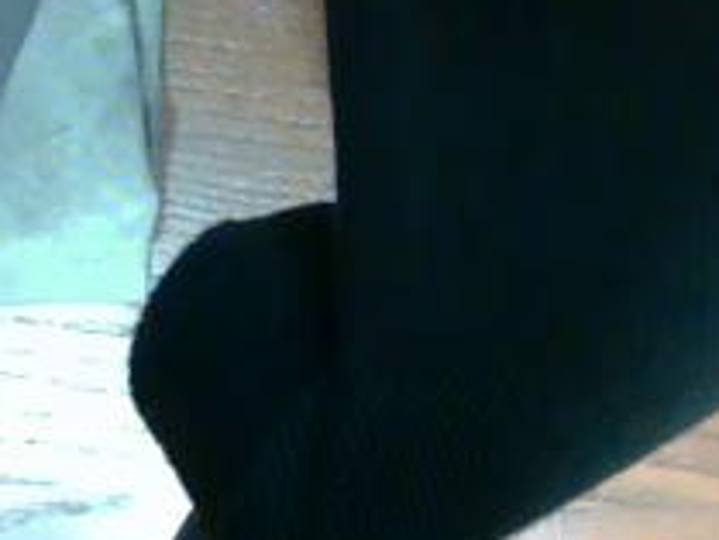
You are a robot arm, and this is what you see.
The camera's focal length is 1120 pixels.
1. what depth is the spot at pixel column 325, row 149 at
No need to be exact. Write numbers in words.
Two hundred forty-seven millimetres.
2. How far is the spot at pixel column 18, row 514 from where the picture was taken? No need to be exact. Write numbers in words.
Two hundred fifty-nine millimetres.
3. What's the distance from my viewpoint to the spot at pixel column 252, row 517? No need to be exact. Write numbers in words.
Ninety-three millimetres.
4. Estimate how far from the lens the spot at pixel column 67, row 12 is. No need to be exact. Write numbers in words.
Two hundred six millimetres.
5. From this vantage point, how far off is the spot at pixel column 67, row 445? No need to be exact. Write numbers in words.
Two hundred fifty-seven millimetres.
